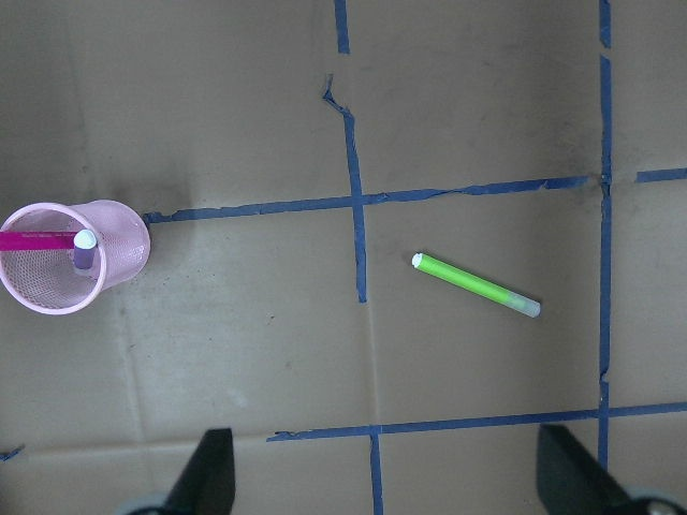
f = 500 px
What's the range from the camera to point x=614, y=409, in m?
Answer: about 0.514 m
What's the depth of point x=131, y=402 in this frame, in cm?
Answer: about 51.5 cm
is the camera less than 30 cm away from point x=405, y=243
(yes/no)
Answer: no
